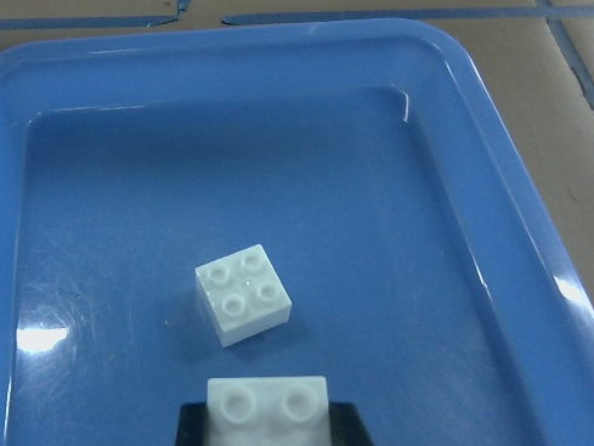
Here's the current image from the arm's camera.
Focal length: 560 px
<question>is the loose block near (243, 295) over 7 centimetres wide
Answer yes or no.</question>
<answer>no</answer>
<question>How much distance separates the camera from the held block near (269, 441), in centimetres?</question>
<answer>Looking through the camera, the held block near (269, 441) is about 14.0 centimetres away.</answer>
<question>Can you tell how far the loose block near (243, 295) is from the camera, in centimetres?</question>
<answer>The depth of the loose block near (243, 295) is 23.7 centimetres.</answer>
